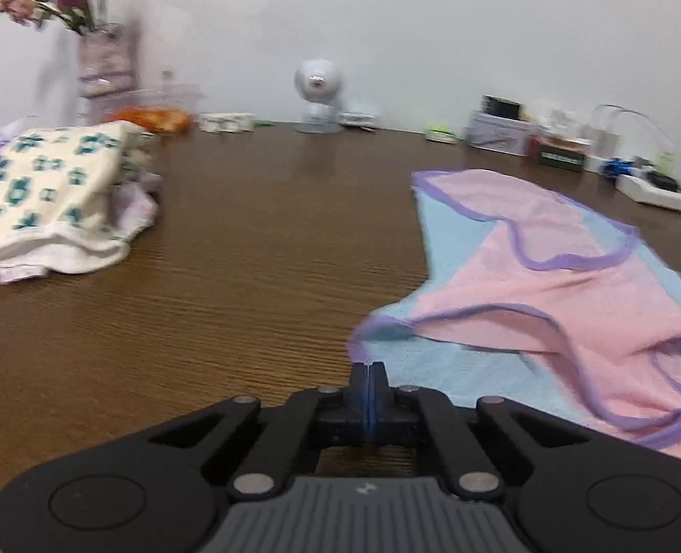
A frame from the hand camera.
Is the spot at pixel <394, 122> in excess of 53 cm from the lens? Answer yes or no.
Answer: yes
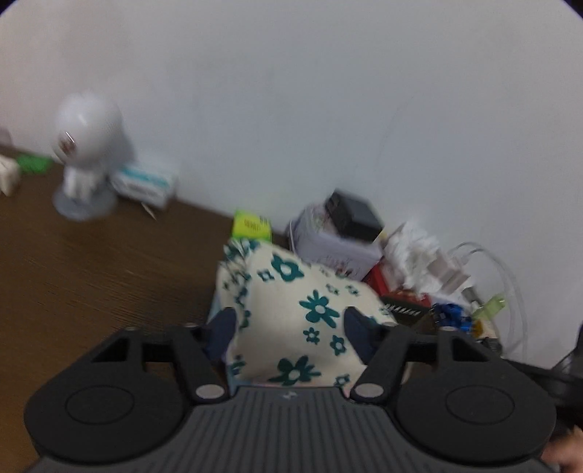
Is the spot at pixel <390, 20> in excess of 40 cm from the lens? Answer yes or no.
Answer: no
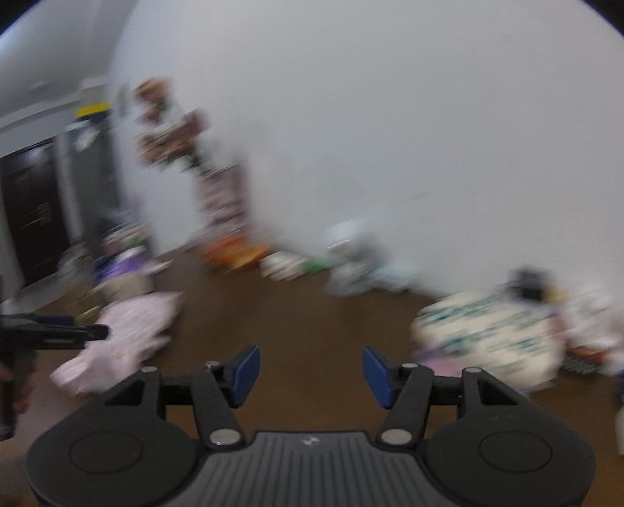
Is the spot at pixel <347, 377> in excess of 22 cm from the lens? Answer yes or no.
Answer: yes
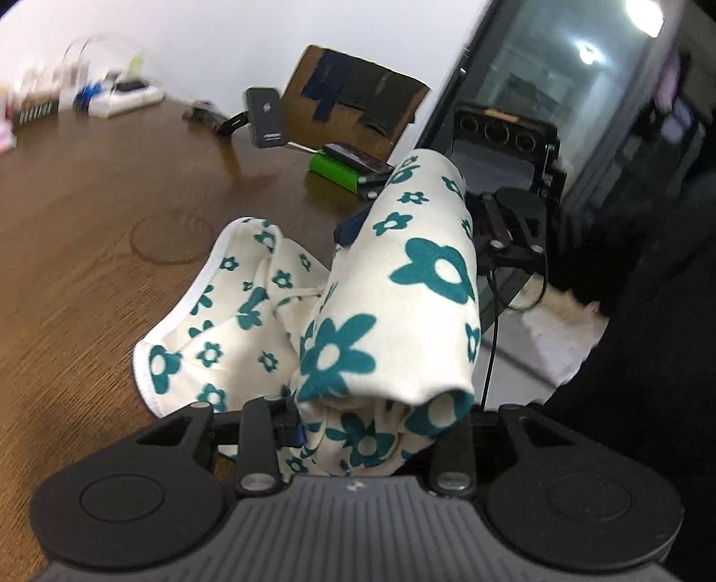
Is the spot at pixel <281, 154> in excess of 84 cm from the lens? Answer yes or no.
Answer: no
